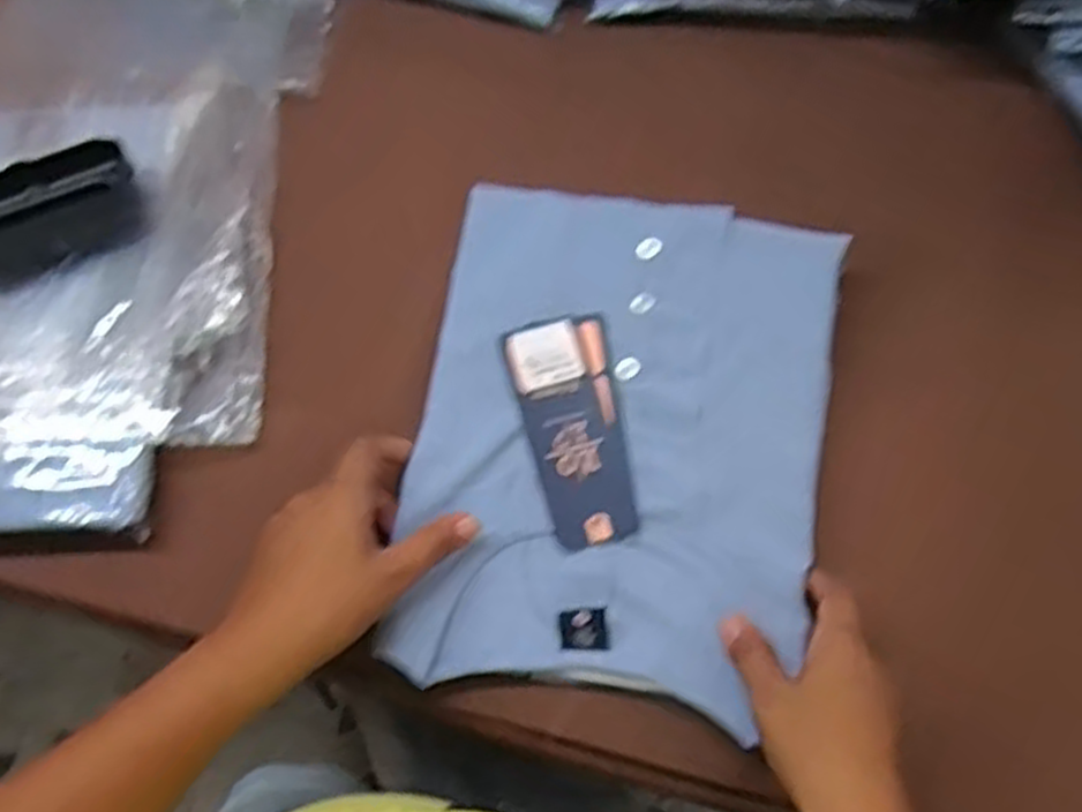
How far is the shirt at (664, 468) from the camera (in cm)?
48.6
